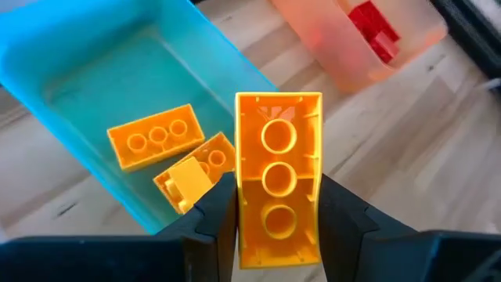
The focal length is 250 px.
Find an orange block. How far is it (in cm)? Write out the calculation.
Position in the image: (279, 117)
Endpoints: (279, 92), (279, 265)
Span in pixels = 265 − 92 = 173 px
Actual span ≈ 6.2 cm
Depth = focal length × actual span / span in pixels = 250 × 6.2 / 173 = 9.0 cm
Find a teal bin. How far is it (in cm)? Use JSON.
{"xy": [108, 61], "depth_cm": 22.2}
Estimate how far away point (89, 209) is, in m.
0.187
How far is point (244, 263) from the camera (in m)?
0.089
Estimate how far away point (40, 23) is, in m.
0.162
